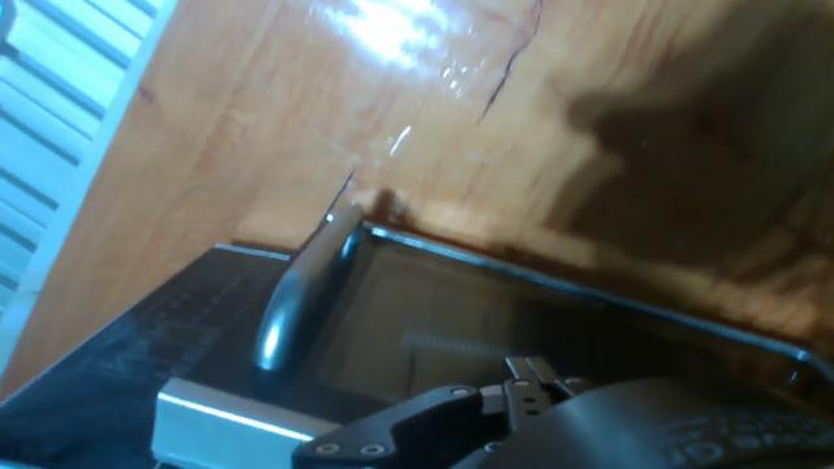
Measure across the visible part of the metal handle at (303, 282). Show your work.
Real span: about 2.0 cm
Endpoints: (286, 272), (321, 293)
Span in the image = sqrt((321 - 286)^2 + (293 - 272)^2) = 41 px
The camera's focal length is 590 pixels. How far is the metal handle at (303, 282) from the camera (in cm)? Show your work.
Depth = focal length * real span / span in the image = 590 * 2.0 / 41 = 28.8 cm
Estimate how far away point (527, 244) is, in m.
0.453
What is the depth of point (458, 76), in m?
0.418
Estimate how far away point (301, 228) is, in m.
0.463
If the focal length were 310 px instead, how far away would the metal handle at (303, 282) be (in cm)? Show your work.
Depth = focal length * real span / span in the image = 310 * 2.0 / 41 = 15.1 cm
